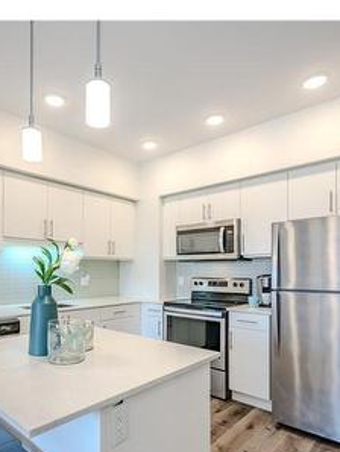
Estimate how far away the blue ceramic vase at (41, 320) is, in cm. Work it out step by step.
Edge pixels: (46, 284), (40, 357)
Real span ≈ 31.3 cm
Span in the image = sqrt((46 - 40)^2 + (357 - 284)^2) = 73 px
Focal length ≈ 320 px
Depth = focal length * real span / span in the image = 320 * 31.3 / 73 = 137.2 cm
